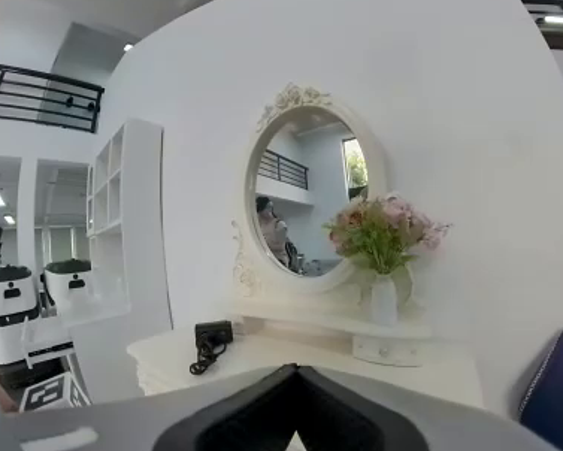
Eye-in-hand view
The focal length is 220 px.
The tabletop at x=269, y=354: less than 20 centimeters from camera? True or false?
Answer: False
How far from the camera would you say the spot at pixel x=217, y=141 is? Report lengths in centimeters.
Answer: Around 100.4 centimeters.
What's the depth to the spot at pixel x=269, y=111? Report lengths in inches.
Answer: Roughly 30.6 inches from the viewpoint.
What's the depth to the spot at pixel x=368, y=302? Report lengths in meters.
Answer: The camera is 0.576 meters from the spot at pixel x=368, y=302.
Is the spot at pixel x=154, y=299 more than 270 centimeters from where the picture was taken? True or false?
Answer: False
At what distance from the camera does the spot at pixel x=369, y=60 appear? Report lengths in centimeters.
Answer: The depth is 62.0 centimeters.
